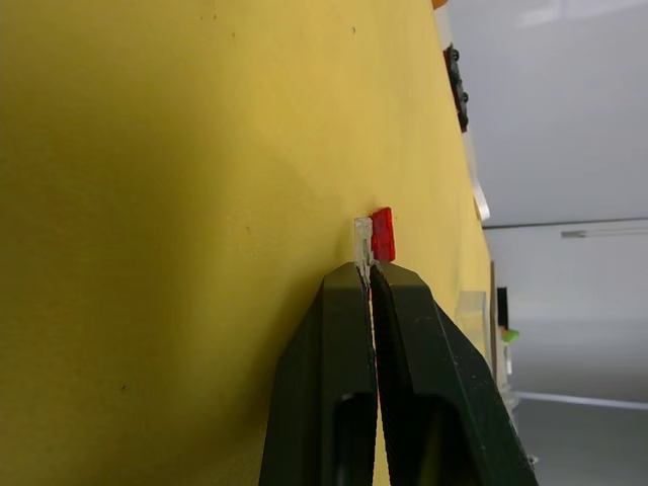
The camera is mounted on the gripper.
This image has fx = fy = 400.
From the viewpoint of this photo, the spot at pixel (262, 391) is 0.075 meters away.
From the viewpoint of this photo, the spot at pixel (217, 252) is 0.068 meters away.
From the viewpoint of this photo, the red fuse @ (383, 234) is 0.122 meters away.
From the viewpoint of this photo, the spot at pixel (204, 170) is 0.066 meters away.
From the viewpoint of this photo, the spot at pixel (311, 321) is 0.075 meters away.
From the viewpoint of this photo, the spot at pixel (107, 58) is 0.053 meters away.
